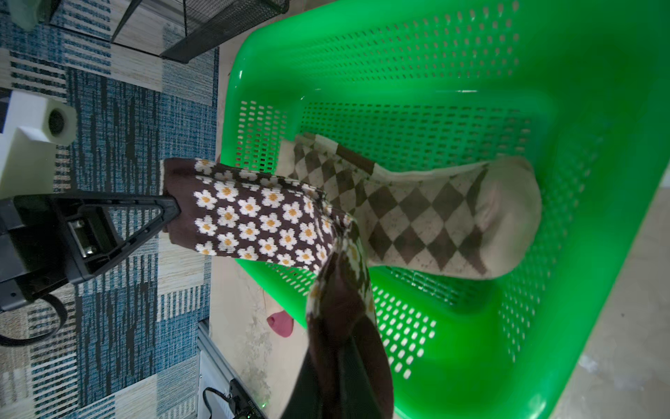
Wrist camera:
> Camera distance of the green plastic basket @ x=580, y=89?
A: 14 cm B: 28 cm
A
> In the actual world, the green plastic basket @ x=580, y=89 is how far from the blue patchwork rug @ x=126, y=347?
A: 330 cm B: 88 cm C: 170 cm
B
